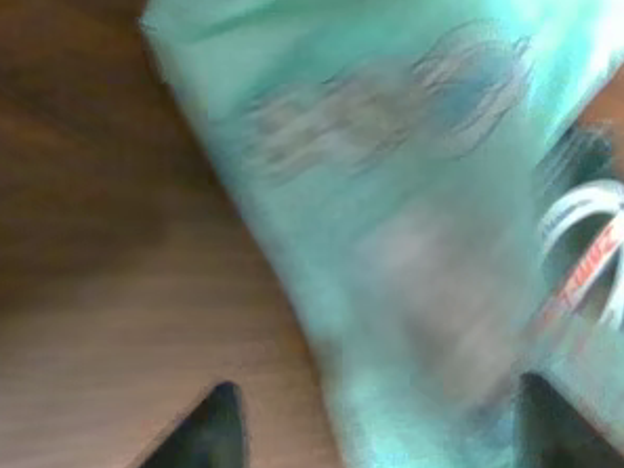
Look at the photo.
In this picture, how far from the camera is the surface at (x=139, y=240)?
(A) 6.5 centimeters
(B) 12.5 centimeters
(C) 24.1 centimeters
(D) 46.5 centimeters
B
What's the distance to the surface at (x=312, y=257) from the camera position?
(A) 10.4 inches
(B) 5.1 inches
B
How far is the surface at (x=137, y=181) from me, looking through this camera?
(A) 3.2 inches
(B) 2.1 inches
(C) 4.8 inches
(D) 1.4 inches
C
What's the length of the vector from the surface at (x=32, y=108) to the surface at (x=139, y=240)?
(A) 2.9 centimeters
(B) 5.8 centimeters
A
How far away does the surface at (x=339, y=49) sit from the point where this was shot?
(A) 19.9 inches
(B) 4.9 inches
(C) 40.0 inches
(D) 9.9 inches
B
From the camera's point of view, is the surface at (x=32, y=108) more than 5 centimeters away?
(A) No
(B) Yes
B
